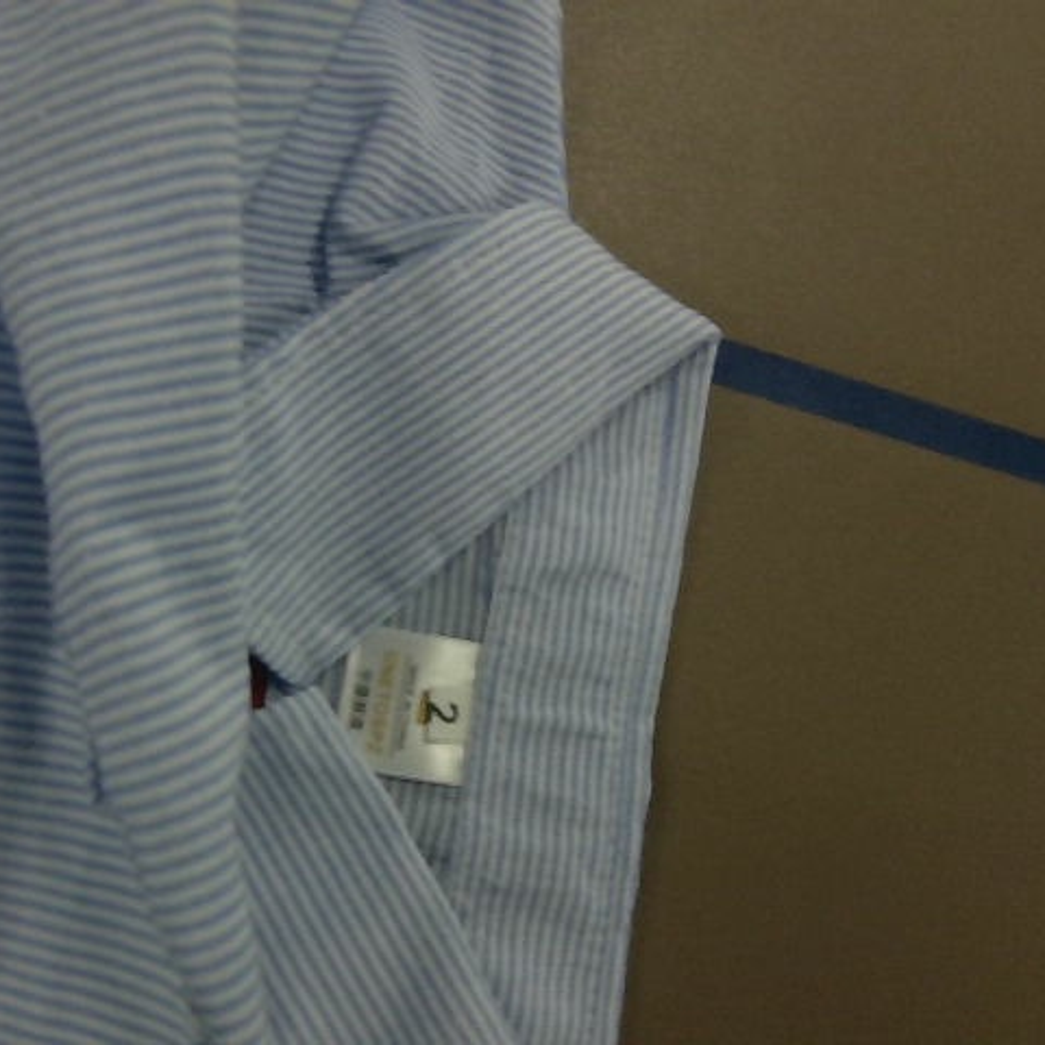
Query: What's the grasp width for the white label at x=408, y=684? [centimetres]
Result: Roughly 2.3 centimetres.
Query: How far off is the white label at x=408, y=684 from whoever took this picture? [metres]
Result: I'd say 0.180 metres.
